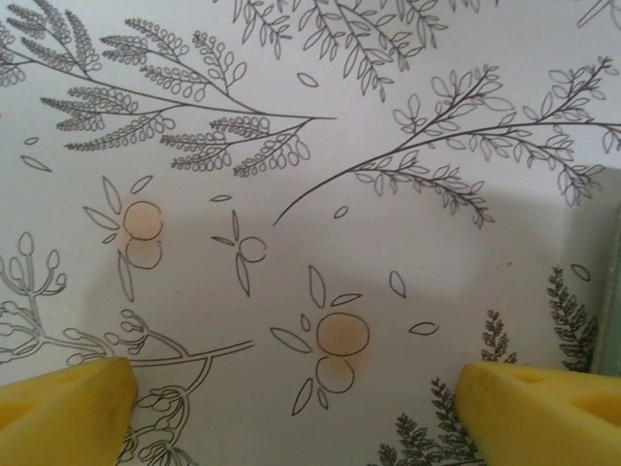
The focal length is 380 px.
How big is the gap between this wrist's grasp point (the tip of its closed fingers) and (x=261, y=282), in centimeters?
2.7

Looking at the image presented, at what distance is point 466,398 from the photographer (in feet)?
0.293

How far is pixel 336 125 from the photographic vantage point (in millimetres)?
93

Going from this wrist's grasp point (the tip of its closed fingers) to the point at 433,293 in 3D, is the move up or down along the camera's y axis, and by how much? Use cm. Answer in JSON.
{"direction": "up", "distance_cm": 2.0}

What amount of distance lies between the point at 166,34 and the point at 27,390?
3.38 inches

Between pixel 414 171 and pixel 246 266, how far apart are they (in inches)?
1.86

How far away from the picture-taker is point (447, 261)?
9.1cm

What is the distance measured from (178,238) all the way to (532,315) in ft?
0.290

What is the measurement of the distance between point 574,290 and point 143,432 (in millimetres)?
112

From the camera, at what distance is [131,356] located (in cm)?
9.6

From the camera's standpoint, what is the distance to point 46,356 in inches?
3.86

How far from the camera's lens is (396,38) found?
0.092 meters

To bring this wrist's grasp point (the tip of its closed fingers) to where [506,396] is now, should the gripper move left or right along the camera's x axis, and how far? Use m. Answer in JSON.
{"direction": "right", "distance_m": 0.038}

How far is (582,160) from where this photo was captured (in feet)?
0.291

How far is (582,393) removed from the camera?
6.7 centimetres

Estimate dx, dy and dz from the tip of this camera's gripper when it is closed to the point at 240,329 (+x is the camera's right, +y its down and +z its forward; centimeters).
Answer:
(-2.0, -1.0, 0.1)

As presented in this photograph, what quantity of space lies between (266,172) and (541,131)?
0.067m

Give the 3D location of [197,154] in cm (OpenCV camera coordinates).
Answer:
(-3.0, -2.0, 9.6)

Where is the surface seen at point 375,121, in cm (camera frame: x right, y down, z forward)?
(1.5, -2.7, 9.2)

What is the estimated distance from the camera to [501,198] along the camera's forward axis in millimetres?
90

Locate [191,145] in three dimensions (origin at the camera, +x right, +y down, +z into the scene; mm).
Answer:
(-31, -22, 96)
